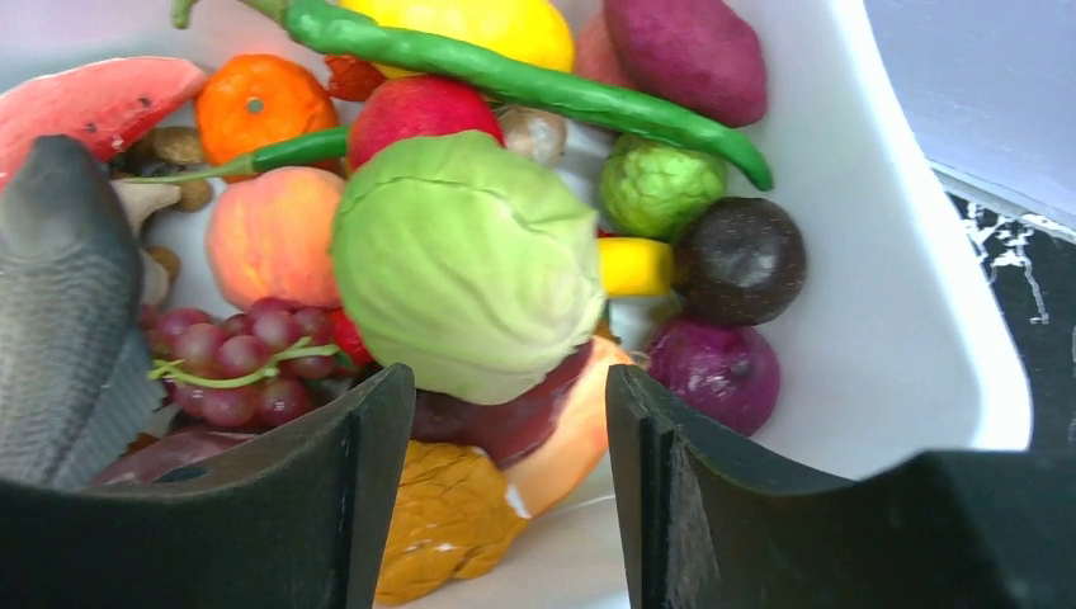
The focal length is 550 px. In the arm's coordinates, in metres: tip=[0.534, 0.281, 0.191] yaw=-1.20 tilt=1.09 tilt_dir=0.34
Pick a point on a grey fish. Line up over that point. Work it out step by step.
Grey fish: pixel (64, 292)
Spot straight below the gripper: (504, 383)
Offset right in the image ≈ -0.168 m
Offset up in the image ≈ 0.036 m
Image right, in the arm's axes = (cos(yaw), sin(yaw)) = (cos(-1.20), sin(-1.20)) = (0.362, -0.932)
Image up, in the arm's axes = (-sin(yaw), cos(yaw)) = (0.932, 0.362)
Move = offset right × image right + offset up × image up = -0.168 × (0.362, -0.932) + 0.036 × (0.932, 0.362) = (-0.027, 0.170) m
Goal = tip + move = (0.534, 0.281) + (-0.027, 0.170) = (0.507, 0.451) m
Length of the move = √((-0.027)² + 0.170²) = 0.172 m
Lined up before moving (within 0.02 m)? 0.172 ≥ 0.02, so no
